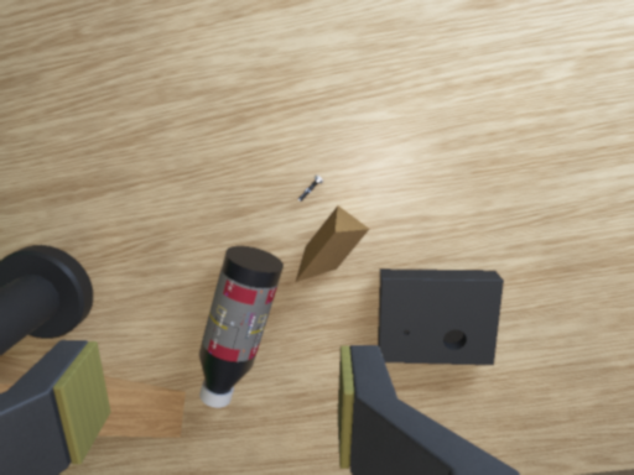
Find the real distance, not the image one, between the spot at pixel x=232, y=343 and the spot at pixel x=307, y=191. 14 cm
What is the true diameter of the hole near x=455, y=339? 2 cm
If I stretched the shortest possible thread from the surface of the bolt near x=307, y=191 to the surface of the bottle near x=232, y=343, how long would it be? 6 cm
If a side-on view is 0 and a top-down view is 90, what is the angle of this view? 73°
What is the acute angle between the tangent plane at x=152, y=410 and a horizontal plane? 14°
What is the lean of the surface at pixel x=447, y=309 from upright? 90°
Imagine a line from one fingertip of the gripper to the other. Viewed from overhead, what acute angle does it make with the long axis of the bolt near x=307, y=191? 49°
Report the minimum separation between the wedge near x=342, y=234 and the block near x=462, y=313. 3 cm
